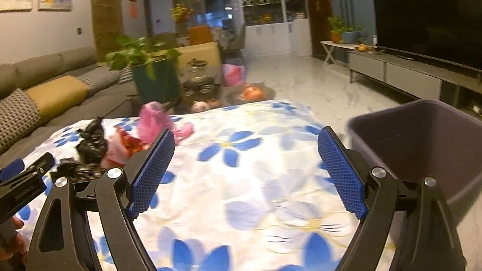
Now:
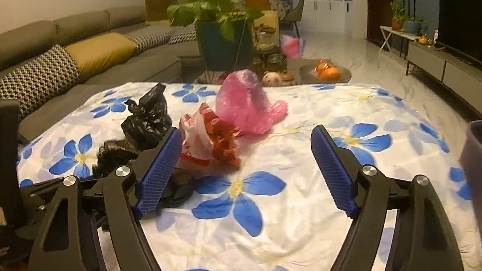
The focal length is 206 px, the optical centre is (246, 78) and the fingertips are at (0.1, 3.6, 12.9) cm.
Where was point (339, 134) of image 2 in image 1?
[219, 140]
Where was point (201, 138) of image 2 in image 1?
[119, 148]
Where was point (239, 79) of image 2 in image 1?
[147, 108]
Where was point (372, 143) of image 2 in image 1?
[242, 145]
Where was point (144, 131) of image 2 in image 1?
[88, 149]
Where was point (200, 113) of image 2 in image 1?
[117, 132]
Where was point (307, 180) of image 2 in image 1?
[189, 172]
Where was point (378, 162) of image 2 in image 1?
[241, 158]
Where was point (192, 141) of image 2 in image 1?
[114, 150]
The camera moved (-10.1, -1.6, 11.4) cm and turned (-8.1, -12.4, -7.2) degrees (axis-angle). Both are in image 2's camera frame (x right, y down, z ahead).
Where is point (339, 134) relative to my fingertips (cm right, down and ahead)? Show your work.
Same point in image 1: (219, 140)
Lens distortion: too large to triangulate
Estimated depth ≈ 24.1 cm
Right of the camera ≈ 12.2 cm
Down from the camera ≈ 7.3 cm
From the fingertips = (right, down, depth) - fingertips = (12.2, 7.3, 24.1) - (0.1, 3.6, 12.9) = (12.1, 3.7, 11.2) cm
If I closed now, would that point be between the fingertips? no
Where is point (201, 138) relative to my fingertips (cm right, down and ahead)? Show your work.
Same point in image 1: (119, 148)
Lens distortion: too large to triangulate
Estimated depth ≈ 20.0 cm
Right of the camera ≈ -4.6 cm
Down from the camera ≈ 6.1 cm
From the fingertips = (right, down, depth) - fingertips = (-4.6, 6.1, 20.0) - (0.1, 3.6, 12.9) = (-4.7, 2.5, 7.1) cm
If I closed now, would that point be between the fingertips? no
